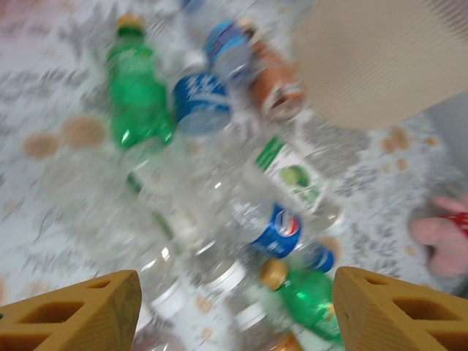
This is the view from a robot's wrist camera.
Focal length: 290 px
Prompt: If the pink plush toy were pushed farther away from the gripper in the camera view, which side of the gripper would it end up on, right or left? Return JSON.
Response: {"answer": "right"}

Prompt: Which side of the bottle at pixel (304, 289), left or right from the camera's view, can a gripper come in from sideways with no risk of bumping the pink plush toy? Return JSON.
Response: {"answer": "left"}

